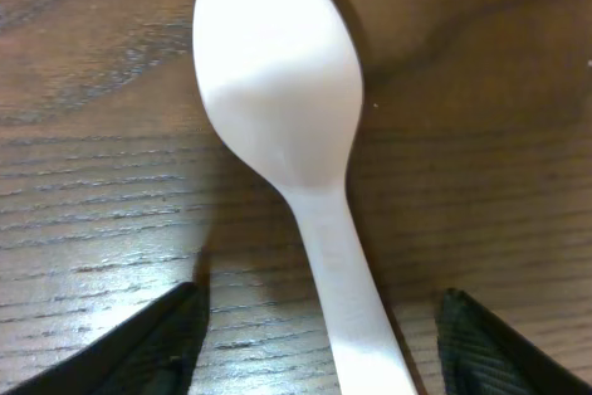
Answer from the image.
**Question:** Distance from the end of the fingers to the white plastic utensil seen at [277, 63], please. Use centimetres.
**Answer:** 6 centimeters

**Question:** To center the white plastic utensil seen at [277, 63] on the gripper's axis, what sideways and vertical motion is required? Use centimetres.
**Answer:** left: 1 centimeter, up: 6 centimeters

